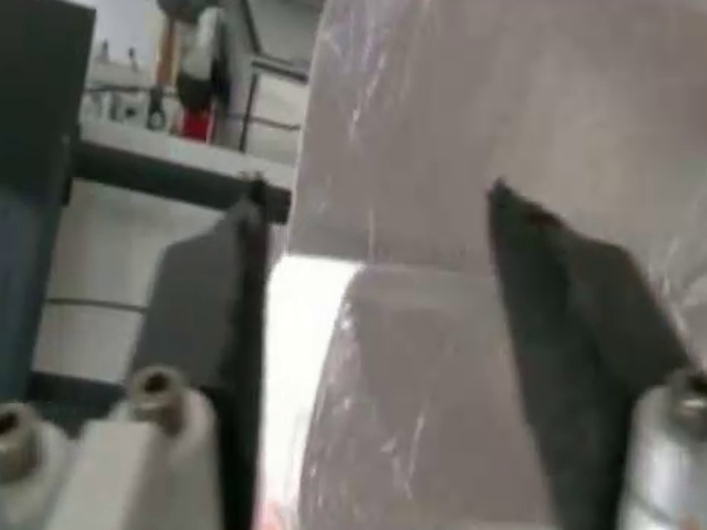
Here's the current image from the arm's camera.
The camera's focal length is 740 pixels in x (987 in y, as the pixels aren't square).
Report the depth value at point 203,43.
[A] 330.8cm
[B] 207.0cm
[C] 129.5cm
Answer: [B] 207.0cm
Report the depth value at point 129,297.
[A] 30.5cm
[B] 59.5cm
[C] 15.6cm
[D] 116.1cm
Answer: [D] 116.1cm
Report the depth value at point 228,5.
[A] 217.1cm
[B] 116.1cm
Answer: [A] 217.1cm
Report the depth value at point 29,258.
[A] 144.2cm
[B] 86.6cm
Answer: [B] 86.6cm
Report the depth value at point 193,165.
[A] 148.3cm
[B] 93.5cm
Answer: [A] 148.3cm
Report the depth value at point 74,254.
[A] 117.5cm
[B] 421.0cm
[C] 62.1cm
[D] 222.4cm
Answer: [A] 117.5cm
